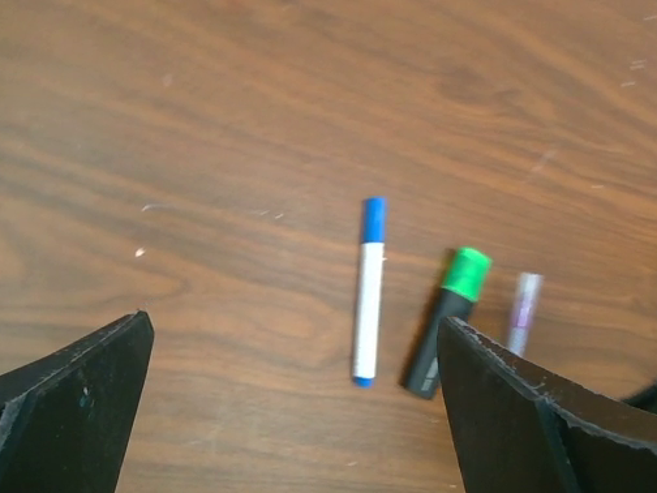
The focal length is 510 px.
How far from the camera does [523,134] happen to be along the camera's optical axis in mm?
392

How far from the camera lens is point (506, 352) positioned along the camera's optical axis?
0.375 ft

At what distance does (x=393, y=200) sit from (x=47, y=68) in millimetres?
223

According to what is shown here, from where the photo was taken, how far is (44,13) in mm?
279

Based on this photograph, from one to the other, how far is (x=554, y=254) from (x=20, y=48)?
38.4 centimetres

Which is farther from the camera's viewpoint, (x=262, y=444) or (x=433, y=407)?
(x=433, y=407)

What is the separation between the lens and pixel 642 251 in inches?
16.90

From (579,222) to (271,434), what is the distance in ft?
0.94

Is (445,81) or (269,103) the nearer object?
(269,103)

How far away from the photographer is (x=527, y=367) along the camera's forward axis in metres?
0.10

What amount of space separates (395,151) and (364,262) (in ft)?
0.27

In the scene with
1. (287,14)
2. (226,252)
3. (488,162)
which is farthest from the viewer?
(488,162)

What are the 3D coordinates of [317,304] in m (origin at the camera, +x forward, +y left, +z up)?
(0.326, 0.007, -0.037)

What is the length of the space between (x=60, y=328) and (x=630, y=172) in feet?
1.46

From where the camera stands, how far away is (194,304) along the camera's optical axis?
0.981 feet

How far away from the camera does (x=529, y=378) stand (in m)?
0.10

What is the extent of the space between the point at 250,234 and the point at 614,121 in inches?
12.76

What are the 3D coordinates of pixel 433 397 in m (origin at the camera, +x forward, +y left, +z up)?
(0.351, -0.072, -0.104)

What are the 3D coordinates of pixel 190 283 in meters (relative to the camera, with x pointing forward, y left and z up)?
(0.299, 0.081, -0.022)

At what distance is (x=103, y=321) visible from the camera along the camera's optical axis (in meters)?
0.28

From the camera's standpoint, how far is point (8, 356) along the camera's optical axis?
0.866ft

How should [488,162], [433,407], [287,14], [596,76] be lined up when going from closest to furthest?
[287,14], [433,407], [488,162], [596,76]

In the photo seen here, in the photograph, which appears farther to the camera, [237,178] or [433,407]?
[433,407]
